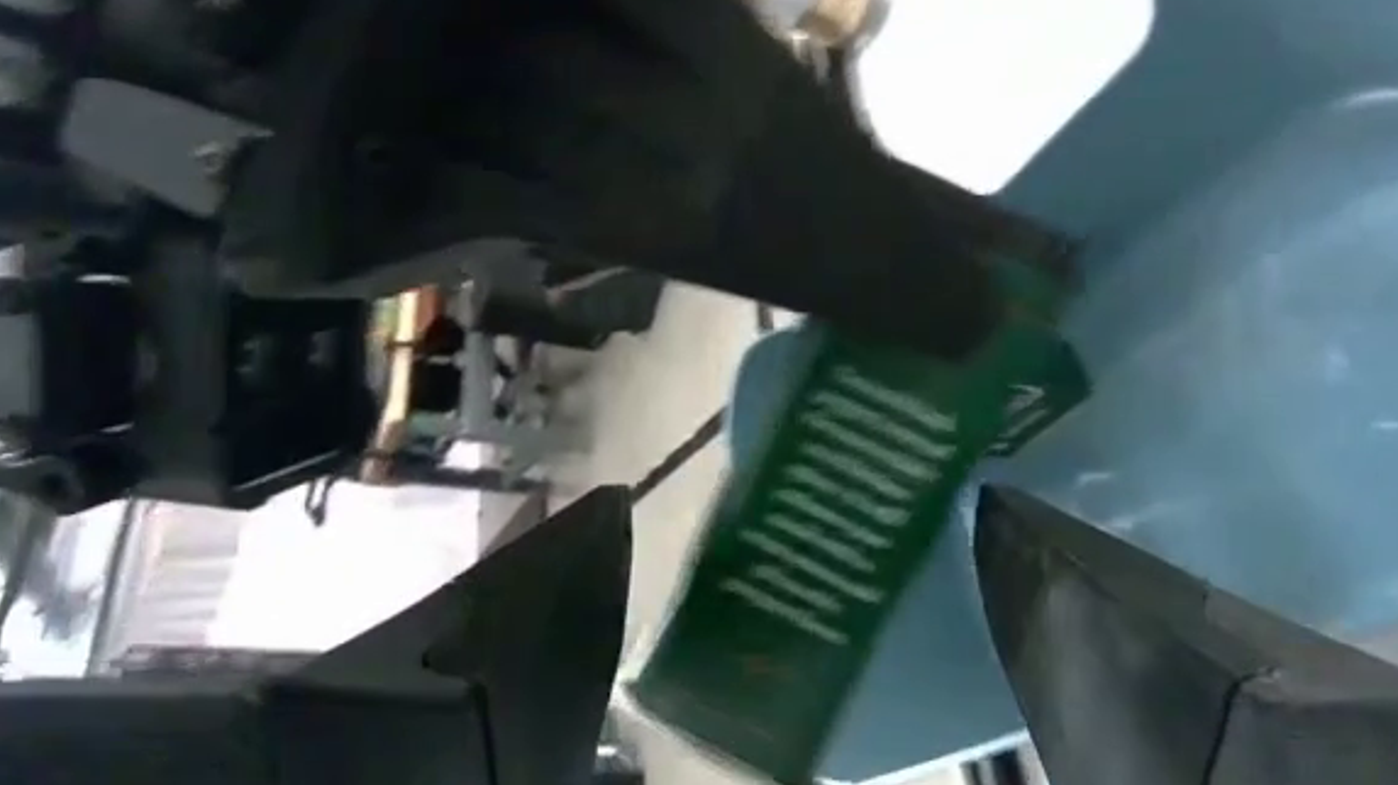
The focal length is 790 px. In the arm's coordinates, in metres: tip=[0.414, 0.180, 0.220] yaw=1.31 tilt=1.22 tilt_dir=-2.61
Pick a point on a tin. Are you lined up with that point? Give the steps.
Tin: at (845, 554)
Where the gripper would land if lowered straight down: (812, 524)
Error right in the image ≈ 0.008 m
Error up in the image ≈ -0.005 m
Image right, in the arm's axes = (cos(yaw), sin(yaw)) = (cos(1.31), sin(1.31)) = (0.258, 0.966)
Image up, in the arm's axes = (-sin(yaw), cos(yaw)) = (-0.966, 0.258)
Move = error right × image right + error up × image up = 0.008 × (0.258, 0.966) + (-0.005) × (-0.966, 0.258) = (0.007, 0.006) m
New position = tip + move = (0.414, 0.180) + (0.007, 0.006) = (0.421, 0.186) m
Distance to move = √(0.007² + 0.006²) = 0.009 m
Lined up (within 0.02 m)? 0.009 < 0.02, so yes
